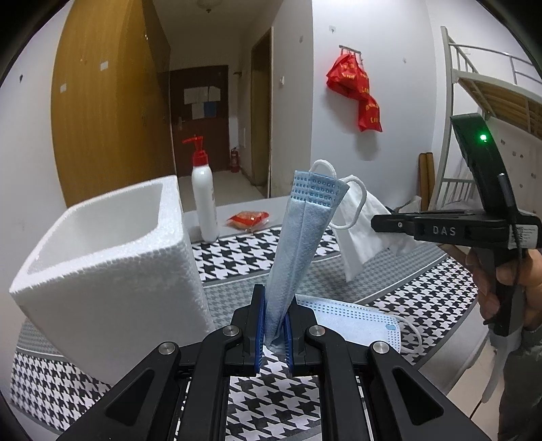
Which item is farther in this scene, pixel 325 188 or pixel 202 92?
pixel 202 92

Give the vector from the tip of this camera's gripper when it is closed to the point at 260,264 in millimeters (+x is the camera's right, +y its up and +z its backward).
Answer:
(-20, -12, -214)

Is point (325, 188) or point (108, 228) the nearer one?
point (325, 188)

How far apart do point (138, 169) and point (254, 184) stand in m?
1.80

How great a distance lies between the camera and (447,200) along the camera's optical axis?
1209mm

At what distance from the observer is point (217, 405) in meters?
0.04

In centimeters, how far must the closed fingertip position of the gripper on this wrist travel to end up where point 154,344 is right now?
11.0

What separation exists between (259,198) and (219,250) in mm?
2244

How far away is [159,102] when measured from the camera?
2.00 meters

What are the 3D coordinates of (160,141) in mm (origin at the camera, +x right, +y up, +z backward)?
(-1455, 1231, -2231)

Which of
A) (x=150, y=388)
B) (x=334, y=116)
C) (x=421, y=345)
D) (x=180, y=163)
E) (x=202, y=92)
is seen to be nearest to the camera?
(x=150, y=388)

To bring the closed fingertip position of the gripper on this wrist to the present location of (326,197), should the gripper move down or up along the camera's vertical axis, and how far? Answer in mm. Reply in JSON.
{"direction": "up", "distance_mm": 50}

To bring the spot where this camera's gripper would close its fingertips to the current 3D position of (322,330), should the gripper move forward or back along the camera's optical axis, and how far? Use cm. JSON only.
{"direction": "back", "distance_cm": 5.4}

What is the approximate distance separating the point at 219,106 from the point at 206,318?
3.85 metres

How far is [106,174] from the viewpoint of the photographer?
1.01 m

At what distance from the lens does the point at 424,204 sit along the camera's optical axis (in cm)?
181.9

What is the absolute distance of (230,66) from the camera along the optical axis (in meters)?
2.71

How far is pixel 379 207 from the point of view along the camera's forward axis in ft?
0.71

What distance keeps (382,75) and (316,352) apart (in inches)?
74.99

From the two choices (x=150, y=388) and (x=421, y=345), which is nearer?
(x=150, y=388)

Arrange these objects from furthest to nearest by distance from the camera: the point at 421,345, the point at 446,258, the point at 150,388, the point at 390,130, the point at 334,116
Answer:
1. the point at 390,130
2. the point at 334,116
3. the point at 446,258
4. the point at 421,345
5. the point at 150,388

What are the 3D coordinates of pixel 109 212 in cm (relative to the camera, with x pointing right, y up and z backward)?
(-20.6, 2.9, -20.4)

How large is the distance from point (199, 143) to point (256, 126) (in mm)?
2521

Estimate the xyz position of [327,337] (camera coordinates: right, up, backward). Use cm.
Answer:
(2.1, -4.0, -7.3)

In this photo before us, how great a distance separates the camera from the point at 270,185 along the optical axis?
7.382 feet

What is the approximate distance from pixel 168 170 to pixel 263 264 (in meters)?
3.08

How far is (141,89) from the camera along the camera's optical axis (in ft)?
4.13
